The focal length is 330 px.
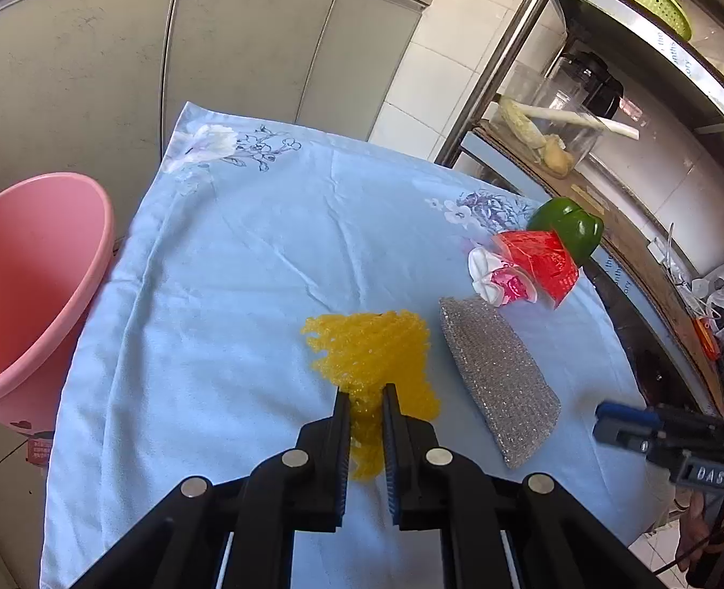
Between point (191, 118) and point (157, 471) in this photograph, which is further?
point (191, 118)

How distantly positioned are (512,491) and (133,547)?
0.091m

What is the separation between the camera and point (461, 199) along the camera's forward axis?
36.5cm

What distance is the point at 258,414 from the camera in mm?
156

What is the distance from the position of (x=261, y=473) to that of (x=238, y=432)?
0.088 metres

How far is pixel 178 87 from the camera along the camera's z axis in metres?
0.501

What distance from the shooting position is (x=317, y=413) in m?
0.168

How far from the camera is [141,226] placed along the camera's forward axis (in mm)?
197

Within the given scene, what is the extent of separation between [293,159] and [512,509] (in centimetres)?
31.6

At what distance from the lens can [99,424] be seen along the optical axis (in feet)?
0.372

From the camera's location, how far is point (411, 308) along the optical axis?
23.8 centimetres

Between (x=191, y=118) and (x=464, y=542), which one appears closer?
(x=464, y=542)

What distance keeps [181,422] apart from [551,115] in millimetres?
718

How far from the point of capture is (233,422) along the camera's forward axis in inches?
5.83

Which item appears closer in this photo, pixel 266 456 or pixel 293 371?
pixel 266 456

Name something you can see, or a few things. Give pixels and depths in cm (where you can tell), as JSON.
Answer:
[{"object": "pink bin", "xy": [11, 292]}, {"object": "green bell pepper", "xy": [568, 228], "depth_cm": 32.3}, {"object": "light blue floral cloth", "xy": [241, 271], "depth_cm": 20.9}, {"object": "yellow foam net", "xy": [370, 356]}, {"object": "metal shelf rack", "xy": [661, 39]}]

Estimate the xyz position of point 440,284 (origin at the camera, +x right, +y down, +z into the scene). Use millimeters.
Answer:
(64, -8, 265)

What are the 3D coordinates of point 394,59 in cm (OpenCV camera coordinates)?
(10.2, -76.7, 87.7)
